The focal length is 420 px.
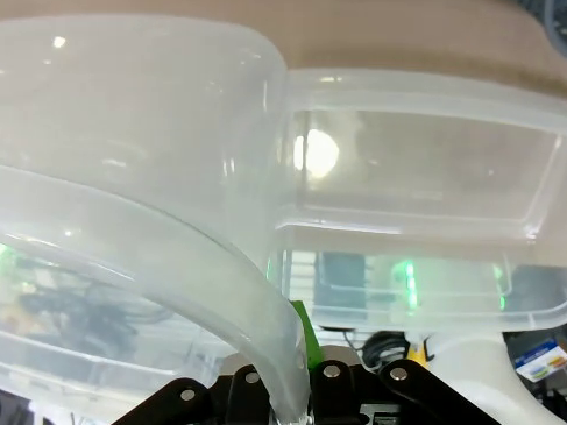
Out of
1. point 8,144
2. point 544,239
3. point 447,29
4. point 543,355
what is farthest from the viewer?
point 543,355

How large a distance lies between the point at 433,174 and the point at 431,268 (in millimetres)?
116

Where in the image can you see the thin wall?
(78, 175)

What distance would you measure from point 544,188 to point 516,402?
23.7cm

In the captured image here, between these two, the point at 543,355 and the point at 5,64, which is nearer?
the point at 5,64

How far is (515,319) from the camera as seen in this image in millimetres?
358

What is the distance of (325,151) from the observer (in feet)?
1.185

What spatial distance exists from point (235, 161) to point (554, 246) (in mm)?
363

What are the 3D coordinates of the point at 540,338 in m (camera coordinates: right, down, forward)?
(0.979, 0.464, 1.348)

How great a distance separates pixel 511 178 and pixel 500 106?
163 mm

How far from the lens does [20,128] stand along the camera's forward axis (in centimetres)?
31.2

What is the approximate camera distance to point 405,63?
0.996ft

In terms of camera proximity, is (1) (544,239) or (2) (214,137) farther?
(1) (544,239)

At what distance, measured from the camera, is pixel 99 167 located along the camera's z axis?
32.4 centimetres

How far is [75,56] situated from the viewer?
0.288 meters

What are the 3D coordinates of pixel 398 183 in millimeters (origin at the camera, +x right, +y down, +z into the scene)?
(105, -27, 376)

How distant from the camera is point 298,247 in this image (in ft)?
1.440

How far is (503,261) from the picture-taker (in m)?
0.429
